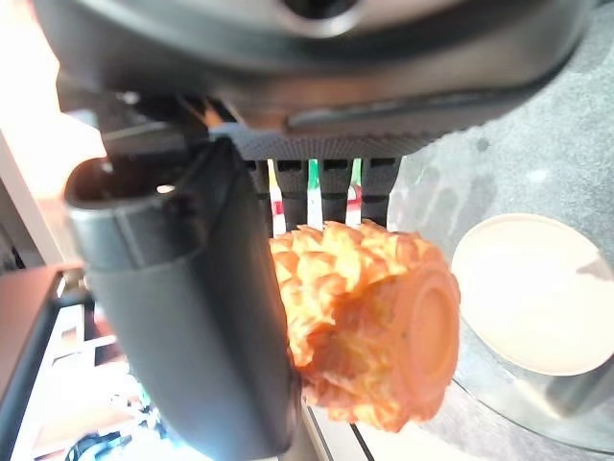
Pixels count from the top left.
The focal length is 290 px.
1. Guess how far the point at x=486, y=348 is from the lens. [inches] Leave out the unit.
16.6
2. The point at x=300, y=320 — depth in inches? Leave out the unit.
4.1
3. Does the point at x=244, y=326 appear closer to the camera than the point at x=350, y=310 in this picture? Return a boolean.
True
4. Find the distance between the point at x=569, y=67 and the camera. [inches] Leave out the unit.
19.6
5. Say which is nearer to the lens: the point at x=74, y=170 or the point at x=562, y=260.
point at x=74, y=170
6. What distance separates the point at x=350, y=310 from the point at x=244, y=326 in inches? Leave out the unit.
1.9
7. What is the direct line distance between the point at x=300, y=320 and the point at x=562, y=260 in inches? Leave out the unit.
13.1
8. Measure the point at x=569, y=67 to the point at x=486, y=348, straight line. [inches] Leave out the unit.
19.7
